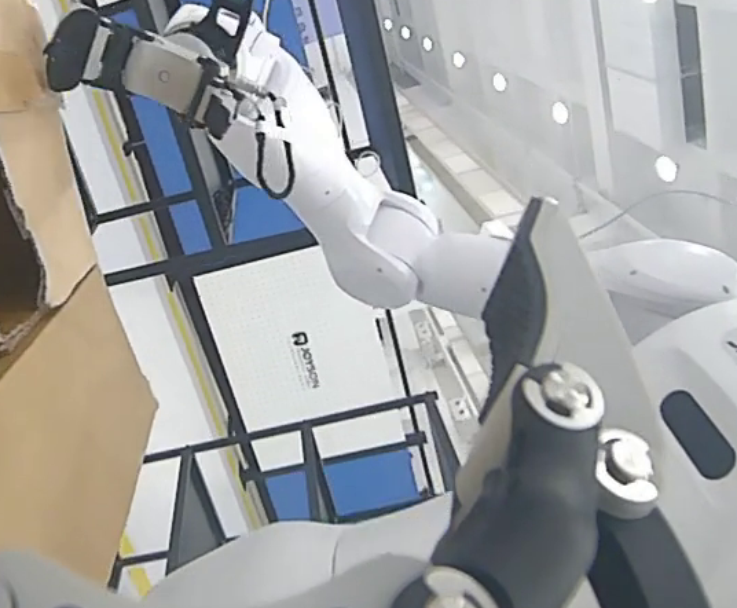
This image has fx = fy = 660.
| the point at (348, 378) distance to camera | 3.7m |
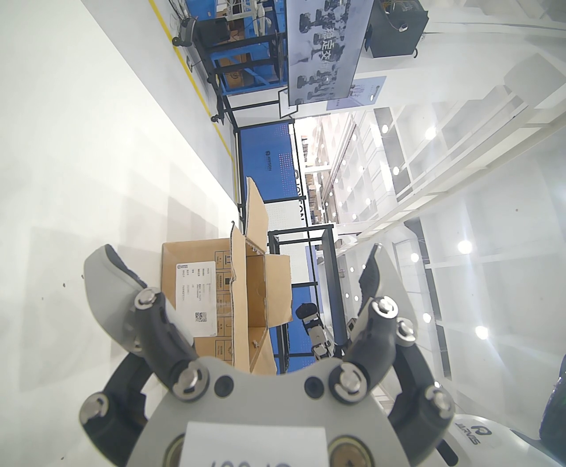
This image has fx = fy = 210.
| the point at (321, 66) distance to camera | 2.4m |
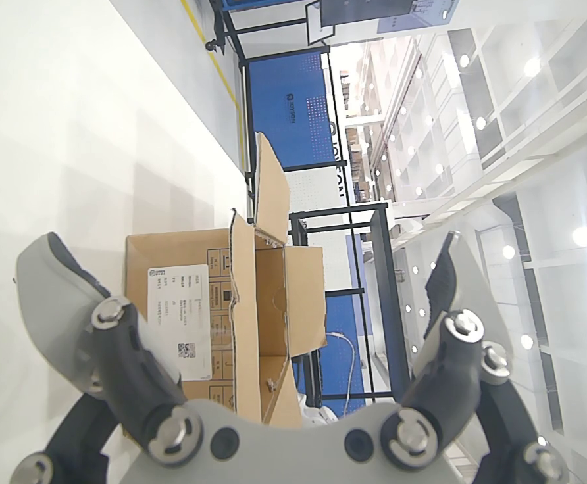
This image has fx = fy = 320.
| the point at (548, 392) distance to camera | 4.4m |
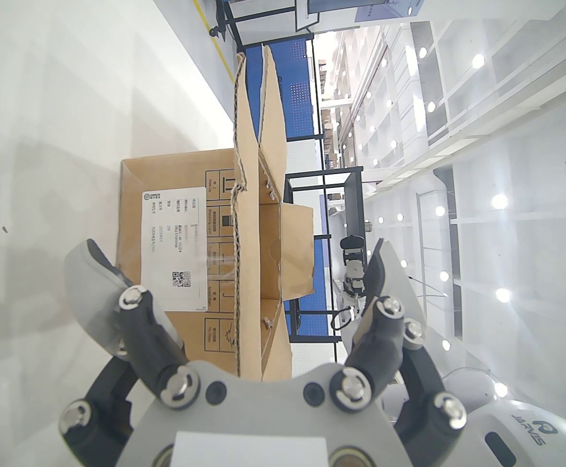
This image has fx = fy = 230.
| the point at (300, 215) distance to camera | 0.6m |
